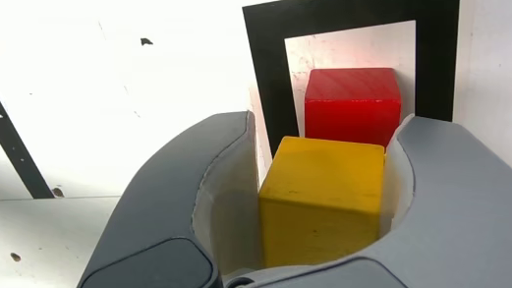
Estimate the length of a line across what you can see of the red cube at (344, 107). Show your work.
Real span ≈ 4.0 cm
Opposite edges: (304, 107), (401, 107)
Apparent span = 401 − 304 = 97 px
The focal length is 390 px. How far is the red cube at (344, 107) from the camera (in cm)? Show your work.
Depth = focal length × real span / apparent span = 390 × 4.0 / 97 = 16.1 cm
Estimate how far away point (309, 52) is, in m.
0.19
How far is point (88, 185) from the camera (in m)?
0.27
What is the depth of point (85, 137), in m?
0.25
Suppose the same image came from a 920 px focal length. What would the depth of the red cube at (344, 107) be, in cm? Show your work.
Depth = focal length × real span / apparent span = 920 × 4.0 / 97 = 37.9 cm
